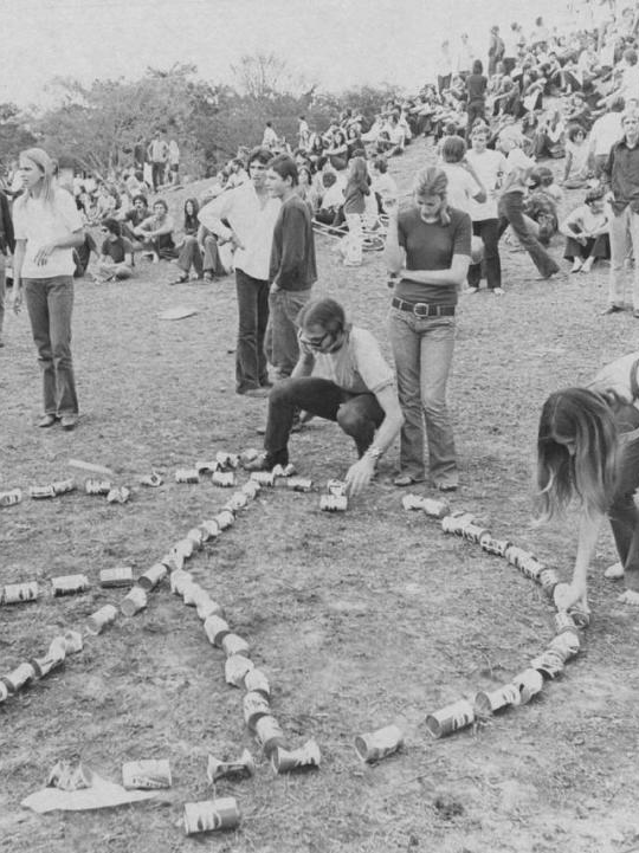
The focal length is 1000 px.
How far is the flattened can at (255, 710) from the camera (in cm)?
420.7
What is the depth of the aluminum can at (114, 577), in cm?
566.4
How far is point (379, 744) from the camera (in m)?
3.90
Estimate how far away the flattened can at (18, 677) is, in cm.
449.6
